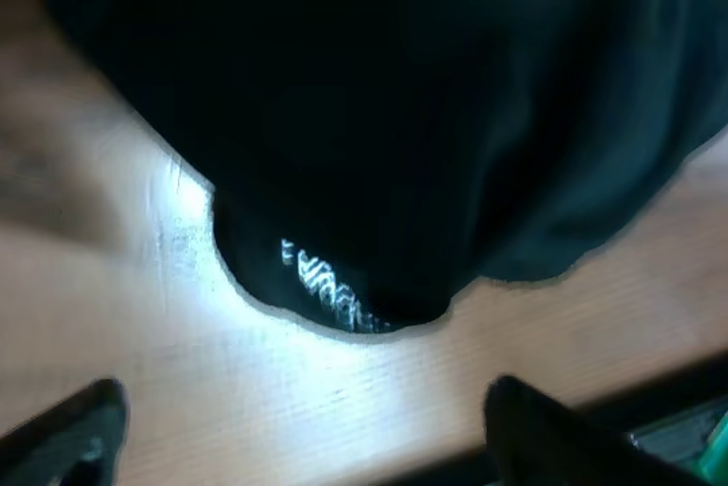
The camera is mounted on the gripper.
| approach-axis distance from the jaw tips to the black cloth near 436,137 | 1.4 in. |
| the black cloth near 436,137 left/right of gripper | Right. |
